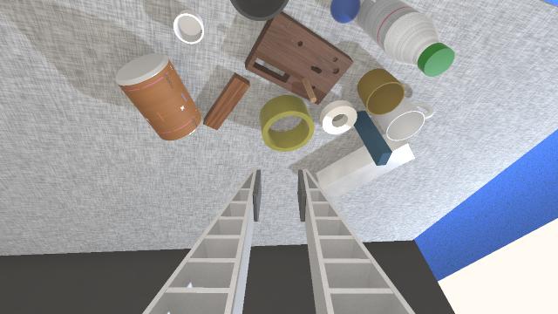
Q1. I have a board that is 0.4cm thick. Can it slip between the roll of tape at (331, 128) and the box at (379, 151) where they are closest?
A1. yes

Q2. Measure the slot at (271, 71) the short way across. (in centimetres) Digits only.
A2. 1.5

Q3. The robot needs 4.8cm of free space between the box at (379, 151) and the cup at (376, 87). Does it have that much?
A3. no

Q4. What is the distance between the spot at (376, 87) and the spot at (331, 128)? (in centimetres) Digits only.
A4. 11.9

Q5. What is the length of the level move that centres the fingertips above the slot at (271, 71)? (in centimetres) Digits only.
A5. 8.3

